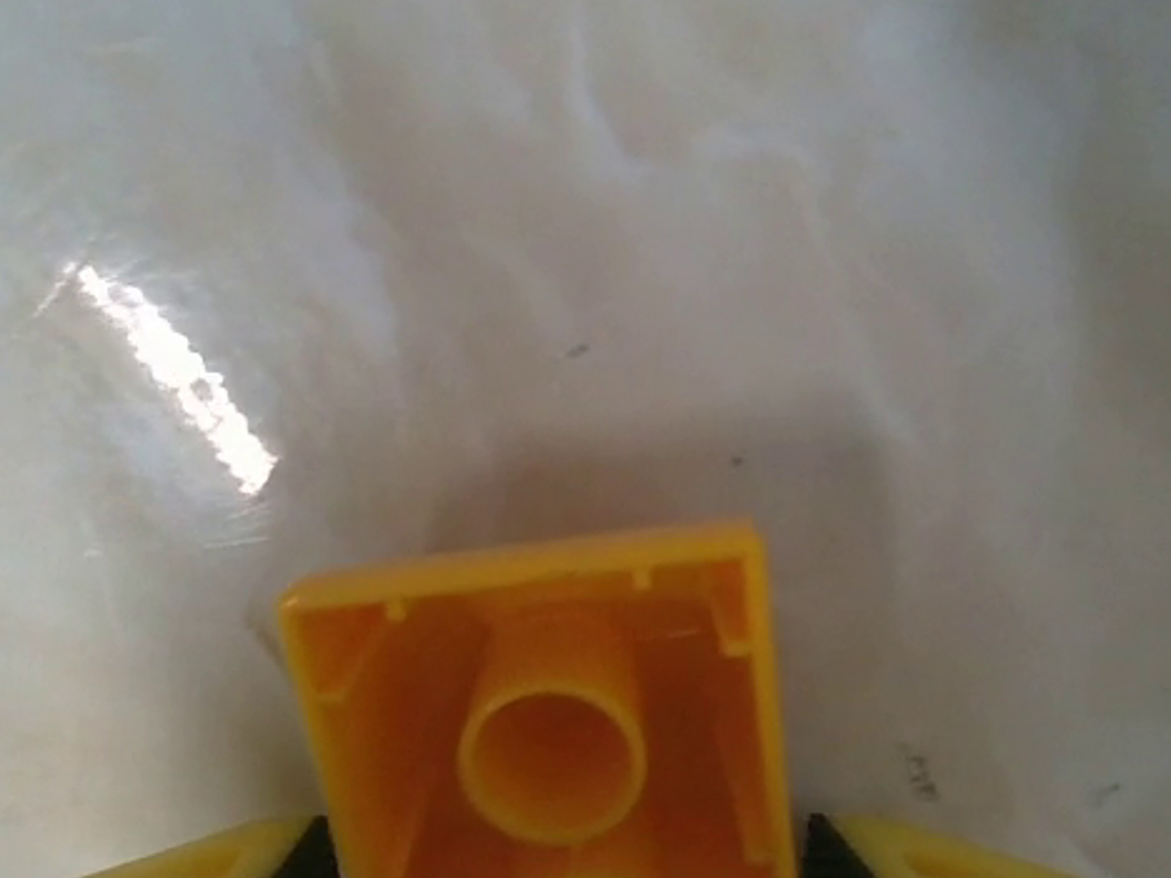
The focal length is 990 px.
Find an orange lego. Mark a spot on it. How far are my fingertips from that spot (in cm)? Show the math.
Where the fingertips would meet: at (575, 865), depth ≈ 9.3 cm
Orange lego: at (544, 721), depth ≈ 7.5 cm
Ahead = object depth - fingertip depth = 7.5 - 9.3 = -1.8 cm
Right of the fingertips ≈ -0.2 cm
Down from the fingertips ≈ -1.8 cm
Straight-line distance = √(ahead² + right² + down²) = √((-1.8)² + (-0.2)² + (-1.8)²) = 2.6 cm
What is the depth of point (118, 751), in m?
0.094
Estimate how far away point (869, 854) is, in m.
0.080
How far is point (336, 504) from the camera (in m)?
0.086
